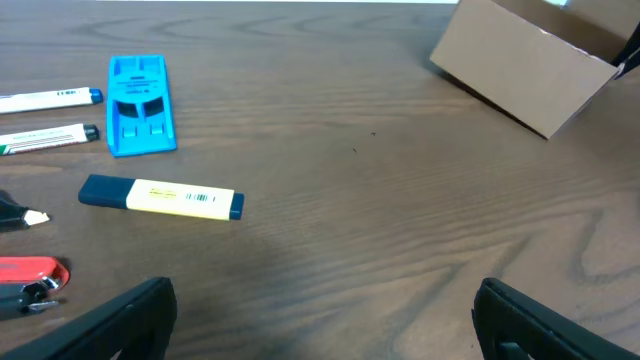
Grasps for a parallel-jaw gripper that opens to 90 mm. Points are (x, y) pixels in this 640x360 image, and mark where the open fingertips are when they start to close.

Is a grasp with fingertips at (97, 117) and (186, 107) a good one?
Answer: Yes

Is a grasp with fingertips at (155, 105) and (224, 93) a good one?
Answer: No

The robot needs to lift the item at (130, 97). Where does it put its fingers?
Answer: [[101, 107], [182, 100]]

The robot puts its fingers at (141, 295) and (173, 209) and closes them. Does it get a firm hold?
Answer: No

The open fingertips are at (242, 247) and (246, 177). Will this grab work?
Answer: No

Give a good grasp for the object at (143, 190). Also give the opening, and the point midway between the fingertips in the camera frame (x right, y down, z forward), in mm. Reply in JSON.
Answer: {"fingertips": [[148, 176], [167, 233]], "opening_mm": 61, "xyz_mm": [-128, 17, 250]}

